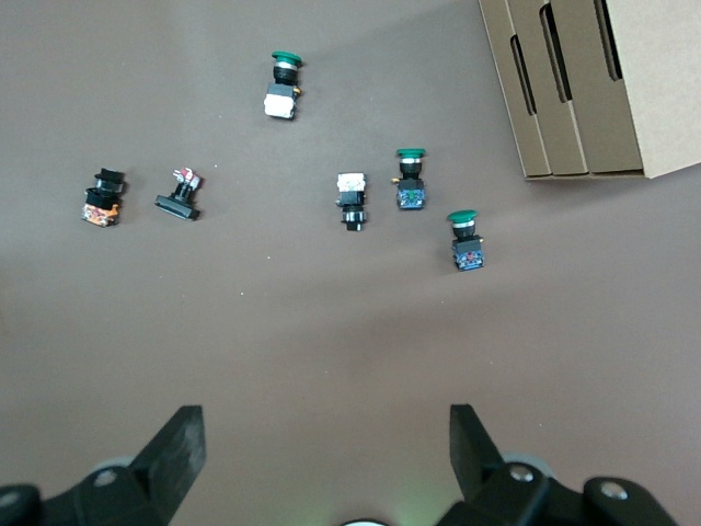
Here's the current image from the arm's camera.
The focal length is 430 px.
**Question:** Quick one: lateral offset from the jaws to the cardboard box near (599, 76)? A rough figure will do.
**Answer:** 21 centimeters to the right

**Question:** How far must the end effector move forward until its tips are level with the cardboard box near (599, 76)? A rough figure will do.
**Answer:** Roughly 20 centimeters

